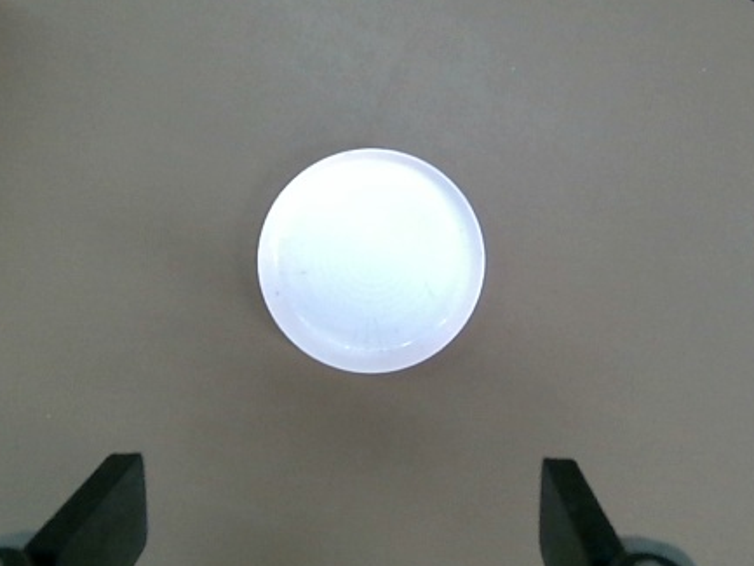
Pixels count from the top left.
(1) fingertips to the white plate @ (373, 260), forward component along the tool axis only?
Solution: 402 millimeters.
